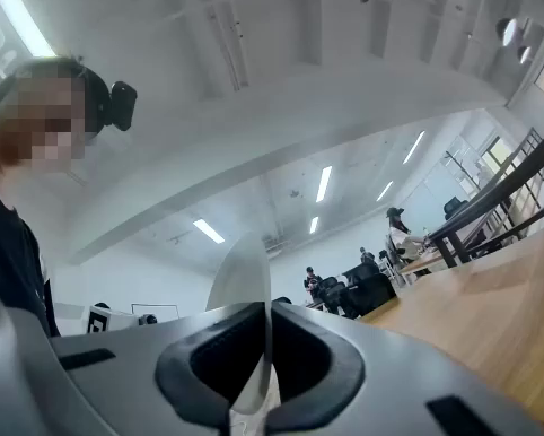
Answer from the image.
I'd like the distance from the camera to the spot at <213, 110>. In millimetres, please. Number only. 1840
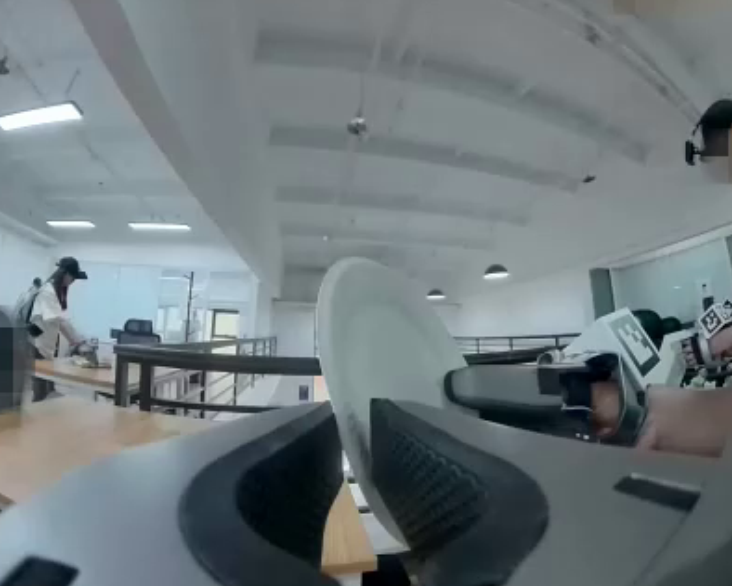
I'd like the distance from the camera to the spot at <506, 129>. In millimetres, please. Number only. 3328
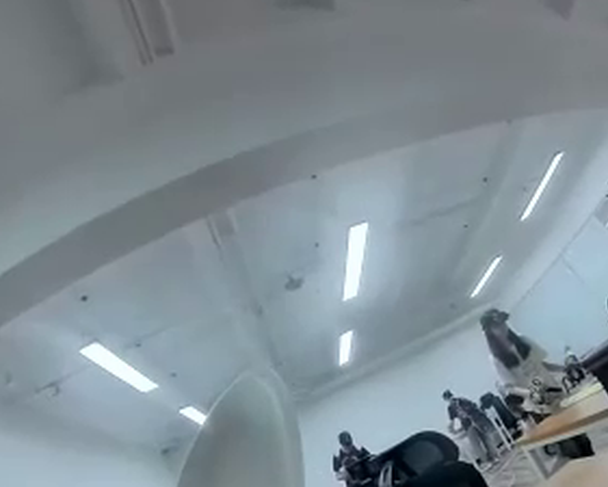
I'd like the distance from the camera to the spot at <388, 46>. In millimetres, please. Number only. 1979
